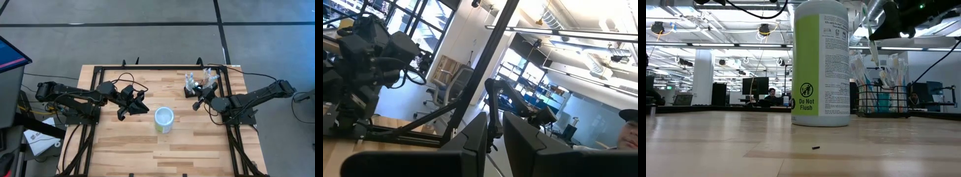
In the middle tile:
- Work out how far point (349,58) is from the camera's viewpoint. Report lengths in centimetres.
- Maybe 29.2 cm.
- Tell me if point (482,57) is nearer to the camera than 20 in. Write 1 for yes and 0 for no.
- 0
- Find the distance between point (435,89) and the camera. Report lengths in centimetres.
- The depth is 254.6 cm.
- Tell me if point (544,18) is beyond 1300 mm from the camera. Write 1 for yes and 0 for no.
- 1
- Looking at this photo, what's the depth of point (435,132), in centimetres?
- 76.2 cm or so.
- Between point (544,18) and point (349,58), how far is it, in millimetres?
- roughly 3591 mm
